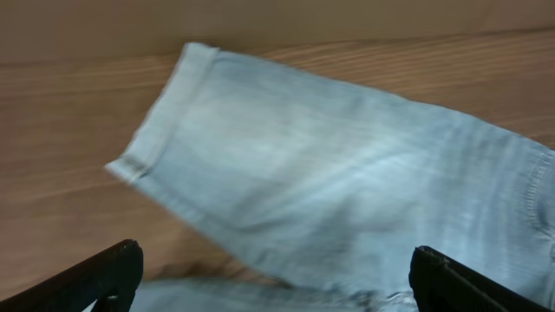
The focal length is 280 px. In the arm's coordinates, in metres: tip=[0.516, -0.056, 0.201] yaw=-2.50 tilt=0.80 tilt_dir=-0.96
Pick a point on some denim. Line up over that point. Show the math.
Denim: pixel (326, 173)
Spot straight below the gripper: (270, 256)
Error right in the picture ≈ 0.063 m
Error up in the picture ≈ 0.089 m
Picture right, in the arm's axes = (cos(yaw), sin(yaw)) = (cos(-2.50), sin(-2.50)) = (-0.801, -0.598)
Picture up, in the arm's axes = (-sin(yaw), cos(yaw)) = (0.598, -0.801)
Move = error right × picture right + error up × picture up = 0.063 × (-0.801, -0.598) + 0.089 × (0.598, -0.801) = (0.003, -0.109) m
Goal = tip + move = (0.516, -0.056) + (0.003, -0.109) = (0.519, -0.165) m
Length of the move = √(0.003² + (-0.109)²) = 0.109 m
Already lined up (within 0.02 m)? 0.109 ≥ 0.02, so no
